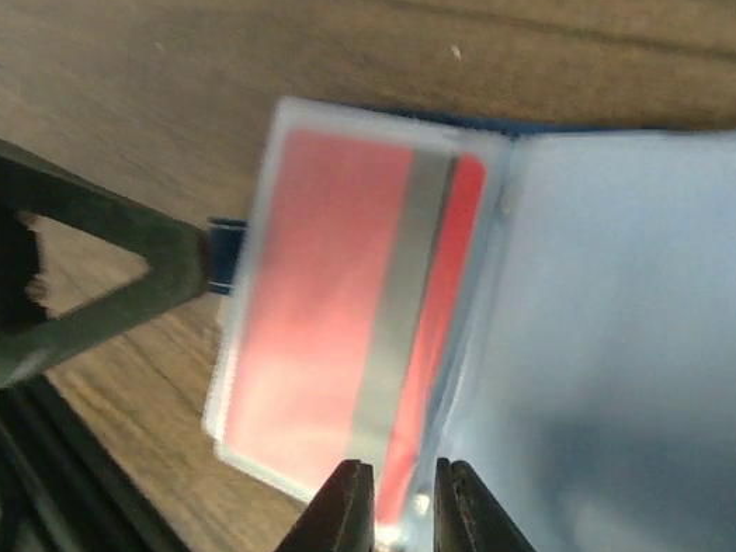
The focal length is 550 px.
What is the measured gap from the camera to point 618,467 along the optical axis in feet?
0.295

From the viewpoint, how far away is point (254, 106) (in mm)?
180

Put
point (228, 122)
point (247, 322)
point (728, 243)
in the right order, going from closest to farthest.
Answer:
point (728, 243)
point (247, 322)
point (228, 122)

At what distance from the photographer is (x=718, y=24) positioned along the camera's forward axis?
0.328ft

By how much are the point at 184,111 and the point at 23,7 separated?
0.177 m

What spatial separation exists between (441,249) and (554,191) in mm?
26

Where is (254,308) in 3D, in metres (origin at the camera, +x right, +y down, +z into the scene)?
(-0.030, 0.009, 0.150)

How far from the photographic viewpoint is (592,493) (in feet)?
0.303

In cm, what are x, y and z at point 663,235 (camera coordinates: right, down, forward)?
(5.1, -0.7, 9.1)

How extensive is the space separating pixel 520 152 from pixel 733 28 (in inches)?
1.71

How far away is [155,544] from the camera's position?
19.7 cm

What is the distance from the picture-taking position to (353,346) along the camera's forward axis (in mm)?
130

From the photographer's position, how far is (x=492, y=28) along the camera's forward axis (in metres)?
0.129

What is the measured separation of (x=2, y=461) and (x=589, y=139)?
0.954 feet

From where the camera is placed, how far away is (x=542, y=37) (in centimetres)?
12.1

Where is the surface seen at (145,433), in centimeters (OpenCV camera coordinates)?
(-8.1, 5.8, 20.1)

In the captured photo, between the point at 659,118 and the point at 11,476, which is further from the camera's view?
the point at 11,476

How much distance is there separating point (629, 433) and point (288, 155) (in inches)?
4.10

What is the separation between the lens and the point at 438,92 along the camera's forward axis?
13.7 cm

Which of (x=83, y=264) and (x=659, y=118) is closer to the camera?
(x=659, y=118)

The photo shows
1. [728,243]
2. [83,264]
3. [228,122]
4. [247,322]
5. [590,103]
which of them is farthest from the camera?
[83,264]

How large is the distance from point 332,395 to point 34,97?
253 millimetres
